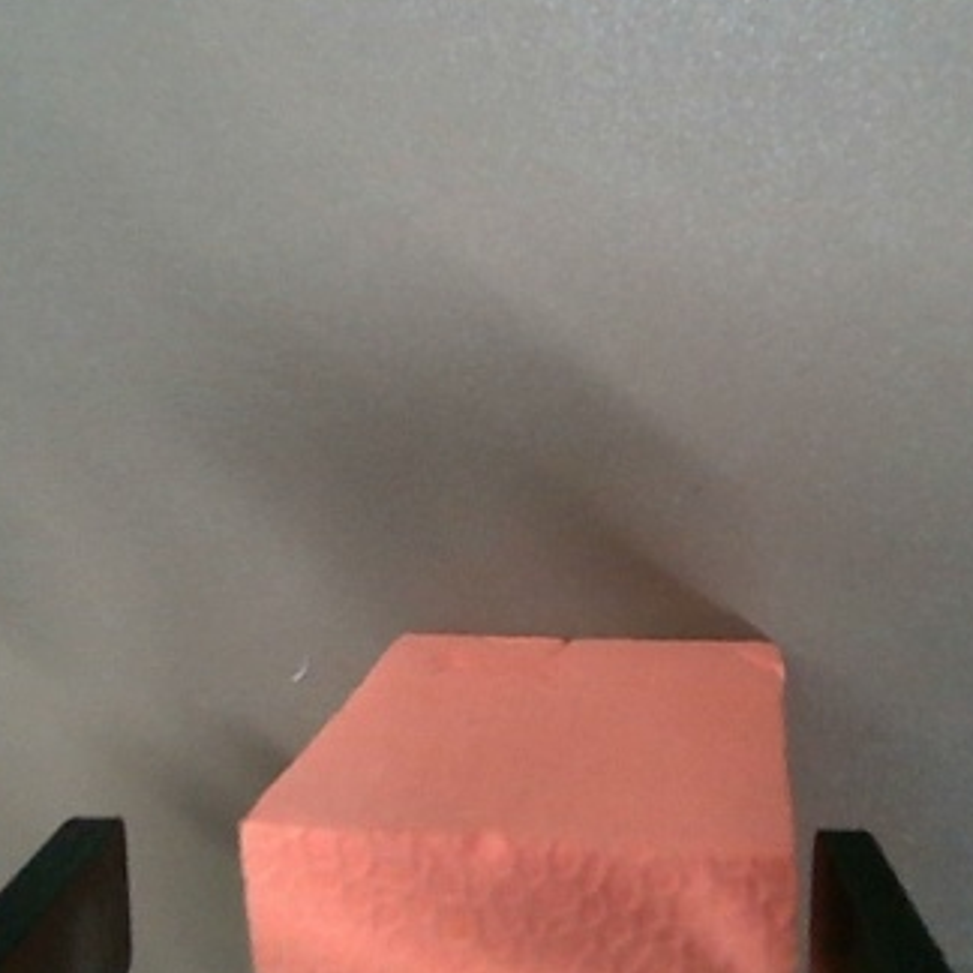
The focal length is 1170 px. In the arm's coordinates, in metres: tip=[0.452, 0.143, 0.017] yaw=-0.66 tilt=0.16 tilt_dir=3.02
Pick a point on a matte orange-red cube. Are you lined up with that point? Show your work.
Matte orange-red cube: at (530, 902)
Spot straight below the gripper: (471, 888)
Offset right in the picture ~ 0.015 m
Offset up in the picture ~ 0.020 m
Picture right, in the arm's axes = (cos(yaw), sin(yaw)) = (cos(-0.66), sin(-0.66)) = (0.790, -0.613)
Picture up, in the arm's axes = (-sin(yaw), cos(yaw)) = (0.613, 0.790)
Move = offset right * picture right + offset up * picture up = 0.015 * (0.790, -0.613) + 0.020 * (0.613, 0.790) = (0.024, 0.007) m
New position = tip + move = (0.452, 0.143) + (0.024, 0.007) = (0.476, 0.150) m
Length of the move = sqrt(0.024**2 + 0.007**2) = 0.025 m
Lined up (within 0.02 m)? 0.025 >= 0.02, so no
